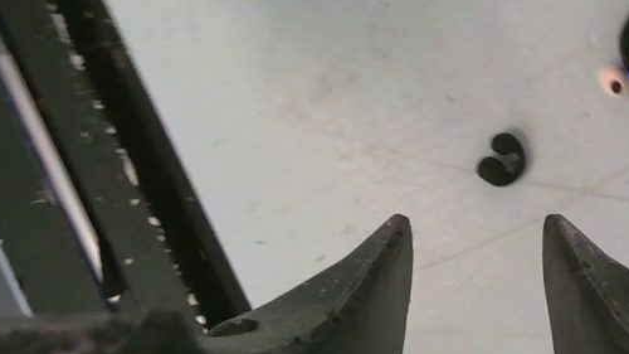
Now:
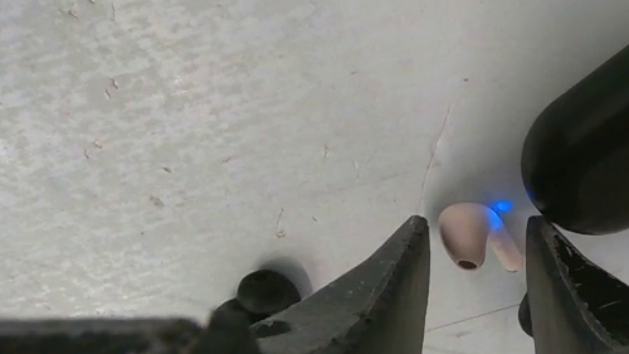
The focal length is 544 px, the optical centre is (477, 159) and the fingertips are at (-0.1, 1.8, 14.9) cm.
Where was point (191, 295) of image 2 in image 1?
[463, 163]
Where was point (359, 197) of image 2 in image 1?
[554, 77]
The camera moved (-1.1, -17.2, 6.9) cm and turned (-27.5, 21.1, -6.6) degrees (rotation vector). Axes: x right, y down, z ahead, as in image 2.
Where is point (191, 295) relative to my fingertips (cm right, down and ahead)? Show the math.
Match in image 1: (463, 163)
Lens distortion: small
Corrected for the turn = (463, 163) rotated by (27.5, -21.1, 6.6) degrees = (248, -151)
Disparity in y = -151 − 295 = -446 px
Pixels from centre = -151 − 159 = -310 px
Depth = (focal length × move down − pixels from centre × move ahead) / disparity = (544 × (-17.2) − (-310) × 6.9) / (-446) = (-9356.8 − (-2139)) / (-446) = -7217.8 / (-446) = 16.2 cm
Right of the camera = (x − centre x) × depth / focal length = (191 − 477) × 16.2 / 544 = -8.5 cm
Down from the camera = (y − centre y) × depth / focal length = (295 − 159) × 16.2 / 544 = 4.0 cm
From the fingertips = (right, down, depth) − fingertips = (-8.5, 4.0, 16.2) − (-0.1, 1.8, 14.9) = (-8.4, 2.2, 1.3) cm
Would the fingertips close on that exact spot? no
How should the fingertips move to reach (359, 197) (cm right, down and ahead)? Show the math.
Match in image 1: (554, 77)
Lens distortion: small
Corrected for the turn = (554, 77) rotated by (27.5, -21.1, 6.6) degrees = (371, -244)
Disparity in y = -244 − 197 = -441 px
Pixels from centre = -244 − 159 = -403 px
Depth = (focal length × move down − pixels from centre × move ahead) / disparity = (544 × (-17.2) − (-403) × 6.9) / (-441) = (-9356.8 − (-2780.7)) / (-441) = -6576.1 / (-441) = 14.9 cm
Right of the camera = (x − centre x) × depth / focal length = (359 − 477) × 14.9 / 544 = -3.2 cm
Down from the camera = (y − centre y) × depth / focal length = (197 − 159) × 14.9 / 544 = 1.0 cm
From the fingertips = (right, down, depth) − fingertips = (-3.2, 1.0, 14.9) − (-0.1, 1.8, 14.9) = (-3.1, -0.8, 0.0) cm
Would the fingertips close on that exact spot? maybe
